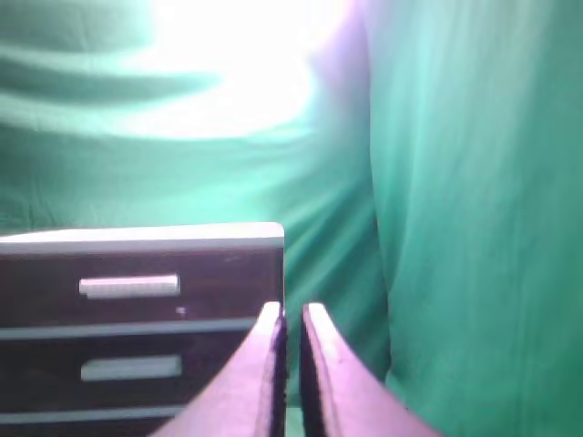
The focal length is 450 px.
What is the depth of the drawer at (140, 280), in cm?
48.9
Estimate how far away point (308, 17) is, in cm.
69.8
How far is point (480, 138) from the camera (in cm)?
42.3
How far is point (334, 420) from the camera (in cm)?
6.7
